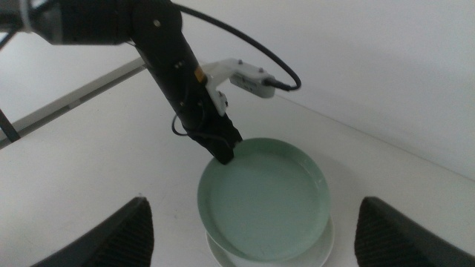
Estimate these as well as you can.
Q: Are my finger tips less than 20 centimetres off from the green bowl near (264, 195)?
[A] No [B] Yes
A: [A]
